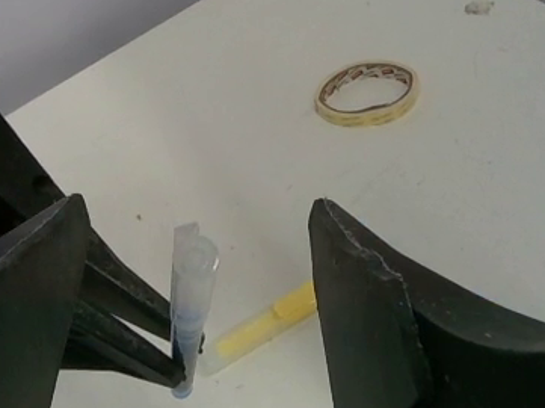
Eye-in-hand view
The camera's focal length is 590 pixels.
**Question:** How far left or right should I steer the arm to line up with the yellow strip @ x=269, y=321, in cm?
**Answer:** Maybe 4.4 centimetres right.

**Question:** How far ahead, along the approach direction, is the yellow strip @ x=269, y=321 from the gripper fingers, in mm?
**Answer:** 114 millimetres in the pointing direction.

